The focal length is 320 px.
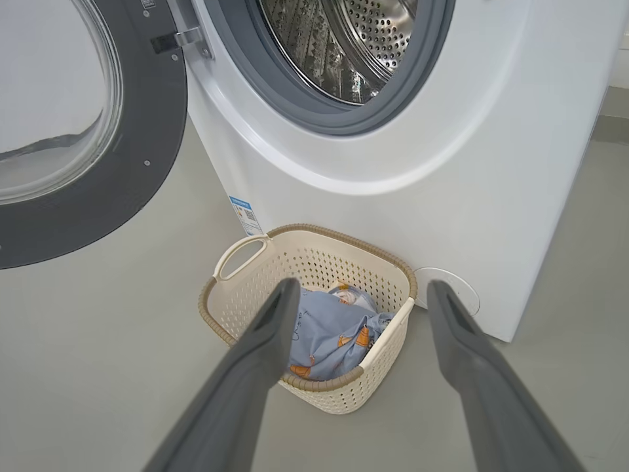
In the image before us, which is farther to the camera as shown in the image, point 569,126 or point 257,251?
point 257,251

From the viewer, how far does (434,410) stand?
40.1 cm

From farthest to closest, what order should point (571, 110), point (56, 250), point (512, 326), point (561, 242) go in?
1. point (561, 242)
2. point (56, 250)
3. point (512, 326)
4. point (571, 110)

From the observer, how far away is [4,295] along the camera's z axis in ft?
2.629

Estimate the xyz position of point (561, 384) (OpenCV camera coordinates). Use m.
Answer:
(0.322, 0.195, 0.382)

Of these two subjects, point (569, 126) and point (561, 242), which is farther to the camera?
point (561, 242)

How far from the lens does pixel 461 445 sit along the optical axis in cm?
36.4

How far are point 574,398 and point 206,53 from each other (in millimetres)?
670

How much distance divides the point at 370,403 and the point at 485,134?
0.360m

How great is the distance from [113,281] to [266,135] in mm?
509

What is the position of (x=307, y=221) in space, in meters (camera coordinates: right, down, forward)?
(-0.011, -0.023, 0.556)

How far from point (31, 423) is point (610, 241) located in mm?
1023

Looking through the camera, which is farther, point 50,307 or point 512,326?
point 50,307

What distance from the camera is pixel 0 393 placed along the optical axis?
0.580 meters

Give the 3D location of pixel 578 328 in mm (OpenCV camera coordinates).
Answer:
(390, 137, 431)

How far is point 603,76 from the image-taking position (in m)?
0.195

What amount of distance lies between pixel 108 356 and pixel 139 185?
317mm

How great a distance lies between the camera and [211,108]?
52.6 cm

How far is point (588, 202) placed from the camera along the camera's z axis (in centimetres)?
61.9

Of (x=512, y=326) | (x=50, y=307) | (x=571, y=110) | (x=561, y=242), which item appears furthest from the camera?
(x=50, y=307)

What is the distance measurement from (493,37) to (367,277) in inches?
13.80

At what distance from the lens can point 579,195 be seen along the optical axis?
0.633 m

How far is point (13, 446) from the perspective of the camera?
501 mm
